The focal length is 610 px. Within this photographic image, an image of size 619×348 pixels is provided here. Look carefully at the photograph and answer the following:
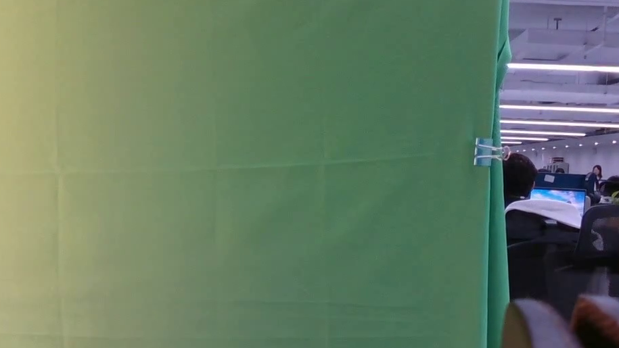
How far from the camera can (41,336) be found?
0.73 metres

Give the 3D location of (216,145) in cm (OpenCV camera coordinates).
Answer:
(-10.5, -3.2, 70.6)

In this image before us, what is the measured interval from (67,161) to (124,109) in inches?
3.54

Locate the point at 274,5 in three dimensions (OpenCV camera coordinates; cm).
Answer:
(-3.8, -18.8, 69.0)

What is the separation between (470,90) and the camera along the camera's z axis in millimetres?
658

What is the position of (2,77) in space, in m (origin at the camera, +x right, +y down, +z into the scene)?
(-0.352, -0.111, 0.728)

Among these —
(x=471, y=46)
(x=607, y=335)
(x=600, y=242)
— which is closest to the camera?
(x=607, y=335)

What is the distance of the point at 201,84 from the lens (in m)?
0.70

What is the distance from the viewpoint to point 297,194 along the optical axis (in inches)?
27.43

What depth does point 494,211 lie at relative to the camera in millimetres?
663

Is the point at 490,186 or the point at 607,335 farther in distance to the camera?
the point at 490,186

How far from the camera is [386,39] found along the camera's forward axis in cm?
67.4

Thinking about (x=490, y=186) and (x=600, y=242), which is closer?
(x=490, y=186)

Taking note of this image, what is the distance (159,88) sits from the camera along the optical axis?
710 mm

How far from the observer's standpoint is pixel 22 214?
730 millimetres

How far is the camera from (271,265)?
0.70m

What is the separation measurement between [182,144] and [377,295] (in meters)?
0.28

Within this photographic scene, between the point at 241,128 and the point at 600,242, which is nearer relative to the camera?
the point at 241,128

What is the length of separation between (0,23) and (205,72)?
244mm

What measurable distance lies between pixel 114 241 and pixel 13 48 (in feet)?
0.82

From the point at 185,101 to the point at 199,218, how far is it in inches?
5.30

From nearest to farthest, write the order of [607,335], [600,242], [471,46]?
[607,335], [471,46], [600,242]

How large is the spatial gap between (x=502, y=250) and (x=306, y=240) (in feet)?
0.72
